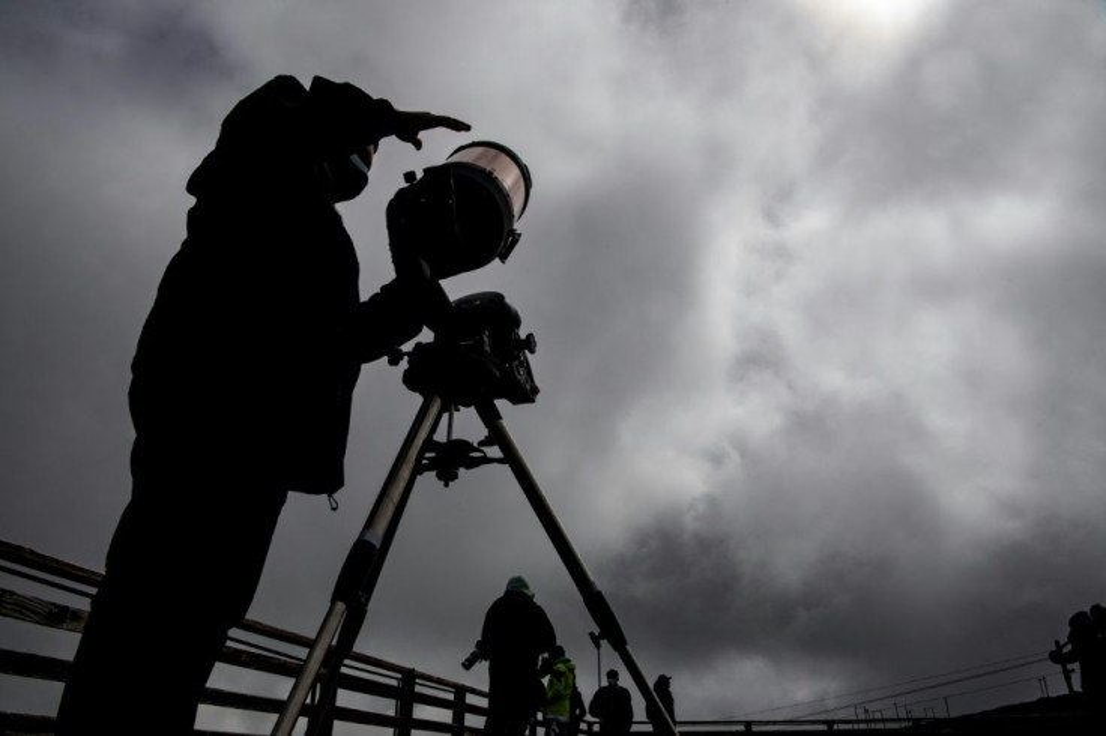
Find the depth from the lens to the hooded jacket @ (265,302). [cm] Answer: 189.3 cm
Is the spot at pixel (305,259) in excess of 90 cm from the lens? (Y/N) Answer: Y
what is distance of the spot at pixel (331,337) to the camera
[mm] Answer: 1995 mm
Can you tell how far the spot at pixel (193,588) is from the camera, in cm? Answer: 174.0 cm
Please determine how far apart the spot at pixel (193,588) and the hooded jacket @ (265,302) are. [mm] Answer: 635 mm
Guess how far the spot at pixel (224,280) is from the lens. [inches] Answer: 74.5 in
